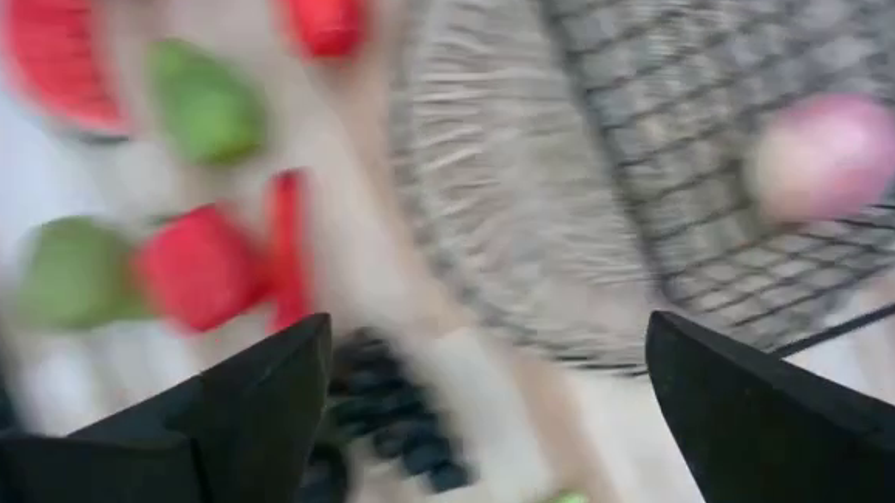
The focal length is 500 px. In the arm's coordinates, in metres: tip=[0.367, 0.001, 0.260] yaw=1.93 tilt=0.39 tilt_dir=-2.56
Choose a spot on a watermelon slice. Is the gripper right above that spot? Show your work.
Watermelon slice: pixel (58, 48)
Where the gripper would land: (489, 282)
Gap right in the picture ≈ -0.326 m
Gap up in the picture ≈ 0.174 m
Picture right, in the arm's axes = (cos(yaw), sin(yaw)) = (cos(1.93), sin(1.93)) = (-0.352, 0.936)
Picture up, in the arm's axes = (-sin(yaw), cos(yaw)) = (-0.936, -0.352)
Move = gap right × picture right + gap up × picture up = -0.326 × (-0.352, 0.936) + 0.174 × (-0.936, -0.352) = (-0.048, -0.366) m
Goal = tip + move = (0.367, 0.001) + (-0.048, -0.366) = (0.319, -0.365) m
Distance to move = √((-0.048)² + (-0.366)²) = 0.369 m
Lined up (within 0.02 m)? 0.369 ≥ 0.02, so no
